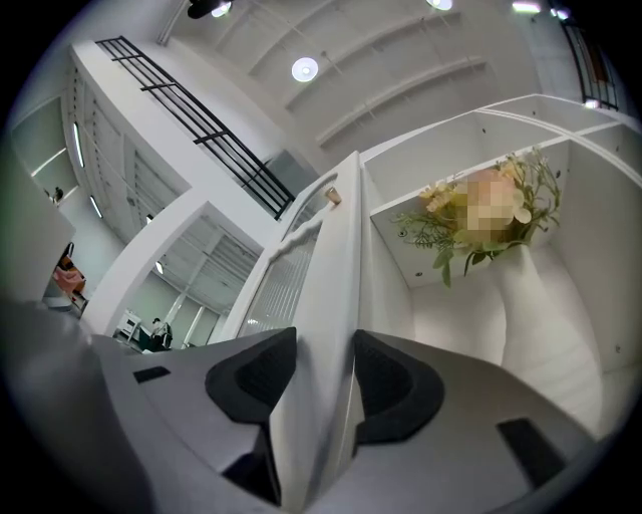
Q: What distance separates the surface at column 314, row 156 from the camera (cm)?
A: 356.6 cm.
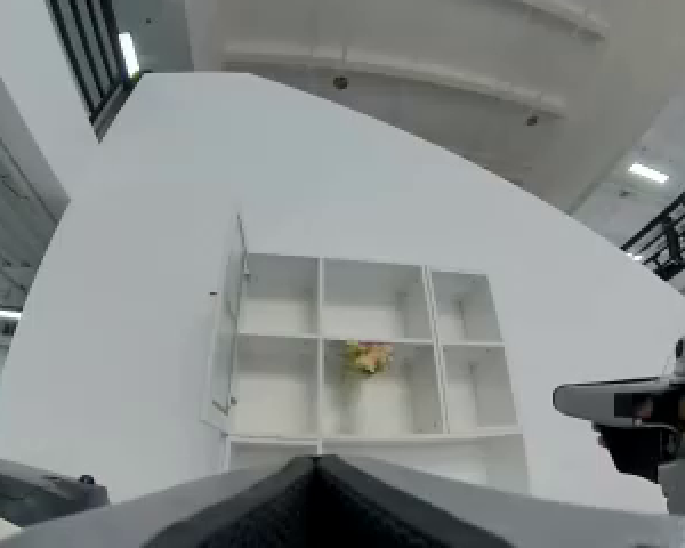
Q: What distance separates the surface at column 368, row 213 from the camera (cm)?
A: 177.2 cm.
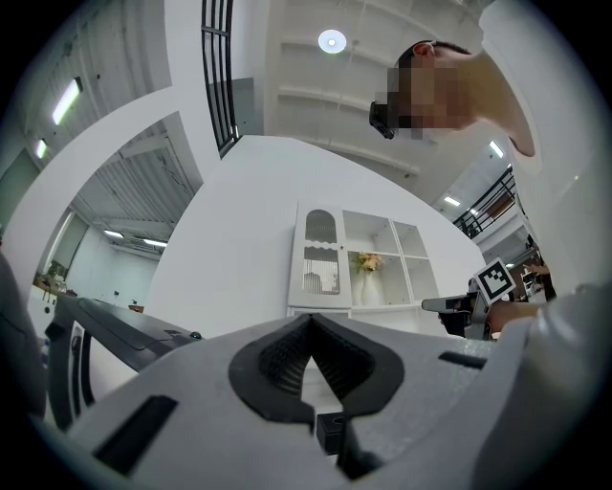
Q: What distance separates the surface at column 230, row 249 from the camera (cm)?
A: 95.9 cm.
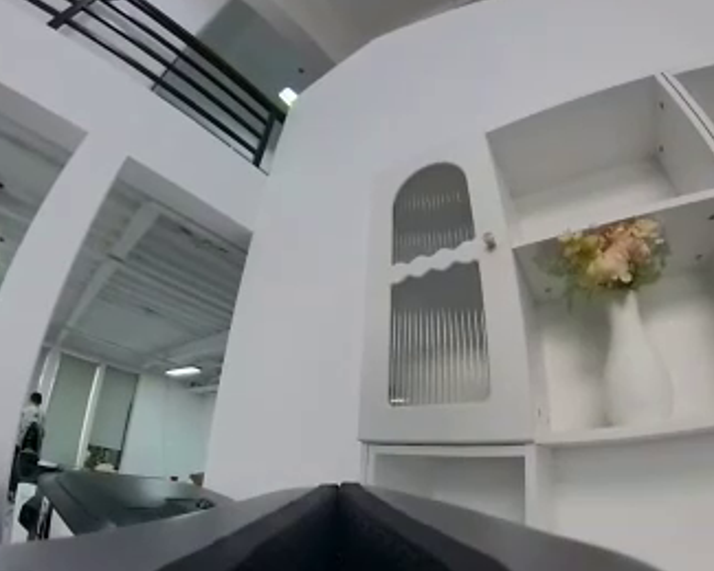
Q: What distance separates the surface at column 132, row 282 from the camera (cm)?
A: 288.3 cm.
